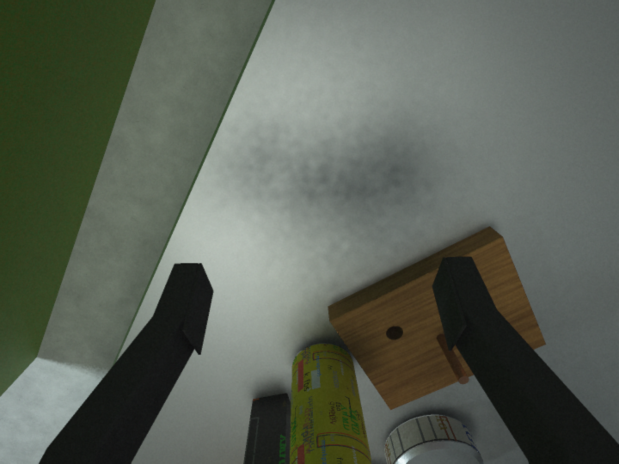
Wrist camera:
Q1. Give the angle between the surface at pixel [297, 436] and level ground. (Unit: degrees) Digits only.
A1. 90

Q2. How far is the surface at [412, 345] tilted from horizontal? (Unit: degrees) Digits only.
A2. 0

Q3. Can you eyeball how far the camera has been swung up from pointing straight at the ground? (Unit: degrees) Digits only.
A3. 23

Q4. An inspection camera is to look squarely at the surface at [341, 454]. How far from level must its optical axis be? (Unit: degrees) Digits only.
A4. 0

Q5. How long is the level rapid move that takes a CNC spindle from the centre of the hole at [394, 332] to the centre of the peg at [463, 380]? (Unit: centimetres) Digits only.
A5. 3.7

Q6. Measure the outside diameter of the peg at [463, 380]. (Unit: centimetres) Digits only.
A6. 0.7

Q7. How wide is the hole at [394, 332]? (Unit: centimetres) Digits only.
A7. 1.3

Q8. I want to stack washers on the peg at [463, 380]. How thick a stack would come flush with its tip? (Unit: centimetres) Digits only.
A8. 4.4

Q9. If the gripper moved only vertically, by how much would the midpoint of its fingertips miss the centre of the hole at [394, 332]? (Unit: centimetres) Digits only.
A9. 12.9

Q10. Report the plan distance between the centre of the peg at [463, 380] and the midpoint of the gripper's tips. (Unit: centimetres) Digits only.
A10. 15.5

